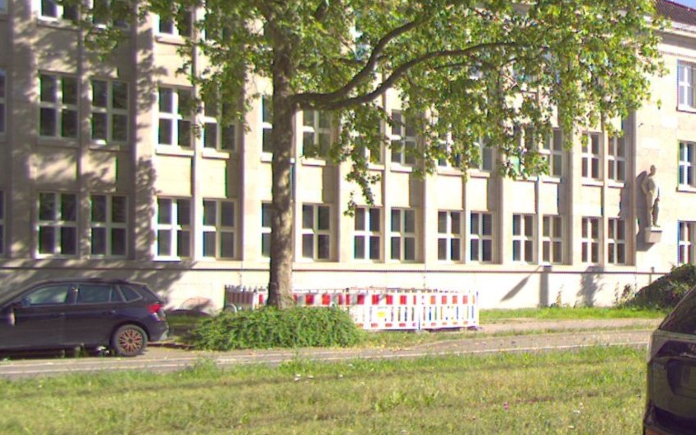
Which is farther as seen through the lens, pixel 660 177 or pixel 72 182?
pixel 660 177

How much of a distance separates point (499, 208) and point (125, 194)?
43.8 feet

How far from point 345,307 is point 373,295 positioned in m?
1.20

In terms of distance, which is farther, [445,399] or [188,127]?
[188,127]

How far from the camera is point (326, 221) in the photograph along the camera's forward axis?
99.0 feet

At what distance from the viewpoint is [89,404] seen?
805 cm

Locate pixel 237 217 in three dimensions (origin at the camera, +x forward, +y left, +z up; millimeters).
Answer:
(28918, 3528, -29)

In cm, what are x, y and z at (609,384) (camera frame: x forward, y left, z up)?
(353, -118, -73)

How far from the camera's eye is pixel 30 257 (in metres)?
26.8

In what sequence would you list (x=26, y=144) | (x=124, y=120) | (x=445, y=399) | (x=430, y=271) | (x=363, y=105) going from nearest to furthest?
(x=445, y=399) < (x=363, y=105) < (x=26, y=144) < (x=430, y=271) < (x=124, y=120)

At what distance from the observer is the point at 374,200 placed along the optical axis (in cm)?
3070

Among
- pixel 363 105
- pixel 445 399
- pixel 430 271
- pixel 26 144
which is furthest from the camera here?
pixel 430 271

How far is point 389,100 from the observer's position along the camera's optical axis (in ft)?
101

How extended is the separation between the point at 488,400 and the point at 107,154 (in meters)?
22.0

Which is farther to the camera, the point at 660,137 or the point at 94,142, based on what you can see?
the point at 660,137

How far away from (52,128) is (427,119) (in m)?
15.0

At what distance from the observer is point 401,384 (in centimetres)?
891

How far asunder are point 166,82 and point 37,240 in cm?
614

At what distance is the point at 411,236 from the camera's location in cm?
3104

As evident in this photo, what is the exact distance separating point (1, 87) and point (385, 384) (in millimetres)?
21746

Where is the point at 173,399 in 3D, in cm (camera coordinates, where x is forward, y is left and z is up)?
(830, 163, -170)

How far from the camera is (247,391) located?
28.3ft

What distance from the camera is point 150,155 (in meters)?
28.4
